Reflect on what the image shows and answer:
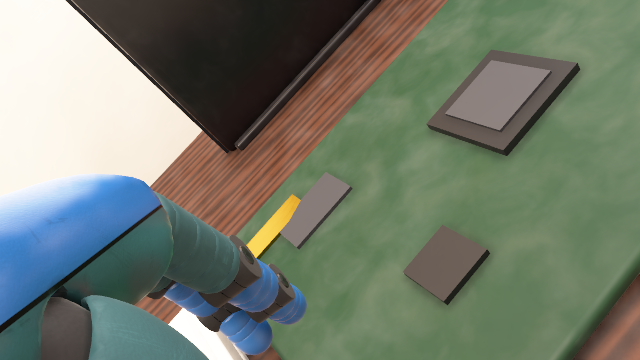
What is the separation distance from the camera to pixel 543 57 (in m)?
0.533

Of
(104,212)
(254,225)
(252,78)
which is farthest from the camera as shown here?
(252,78)

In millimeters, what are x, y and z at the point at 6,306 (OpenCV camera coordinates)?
(-38, 15, 70)

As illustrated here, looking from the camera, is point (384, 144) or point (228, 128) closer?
point (384, 144)

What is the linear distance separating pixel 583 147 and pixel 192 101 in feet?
1.616

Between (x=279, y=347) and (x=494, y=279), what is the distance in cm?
19.5

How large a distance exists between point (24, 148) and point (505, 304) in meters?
0.996

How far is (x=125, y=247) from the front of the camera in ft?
0.346

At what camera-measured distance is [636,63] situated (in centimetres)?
46.3

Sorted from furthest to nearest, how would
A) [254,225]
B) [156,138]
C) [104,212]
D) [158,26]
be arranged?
[156,138] → [158,26] → [254,225] → [104,212]

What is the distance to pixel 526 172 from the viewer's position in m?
0.460

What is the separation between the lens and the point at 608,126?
17.35 inches

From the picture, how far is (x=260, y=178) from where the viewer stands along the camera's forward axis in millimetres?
731

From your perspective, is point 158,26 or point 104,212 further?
point 158,26

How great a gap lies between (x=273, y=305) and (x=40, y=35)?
1.048 metres

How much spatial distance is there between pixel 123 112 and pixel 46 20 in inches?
8.53

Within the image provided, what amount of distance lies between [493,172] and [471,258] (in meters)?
0.086

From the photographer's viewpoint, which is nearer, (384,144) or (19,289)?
(19,289)

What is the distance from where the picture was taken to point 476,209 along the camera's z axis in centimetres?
46.7

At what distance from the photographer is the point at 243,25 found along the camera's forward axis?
0.766m

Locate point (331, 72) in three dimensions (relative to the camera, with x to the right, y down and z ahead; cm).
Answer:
(1.6, -14.6, 79.5)

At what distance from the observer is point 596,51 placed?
49.8 centimetres

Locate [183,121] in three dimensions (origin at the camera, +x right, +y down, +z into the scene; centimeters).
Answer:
(-29.0, -12.4, 124.1)
